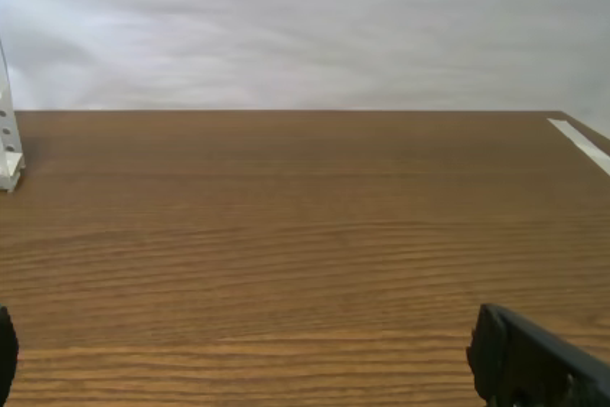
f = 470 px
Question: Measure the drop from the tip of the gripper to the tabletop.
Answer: 6.9in.

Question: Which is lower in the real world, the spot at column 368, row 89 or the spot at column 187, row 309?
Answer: The spot at column 187, row 309.

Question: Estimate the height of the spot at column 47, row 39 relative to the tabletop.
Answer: 3.6in.

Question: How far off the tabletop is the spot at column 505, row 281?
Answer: 0.0in.

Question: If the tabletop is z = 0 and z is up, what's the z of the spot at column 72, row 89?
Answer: 1.1in.

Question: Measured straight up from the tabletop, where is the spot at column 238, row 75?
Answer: 1.9in.

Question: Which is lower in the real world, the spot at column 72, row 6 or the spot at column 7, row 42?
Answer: The spot at column 7, row 42.

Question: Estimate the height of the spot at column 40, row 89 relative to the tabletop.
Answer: 1.1in.

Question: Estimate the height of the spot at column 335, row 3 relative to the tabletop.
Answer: 5.6in.

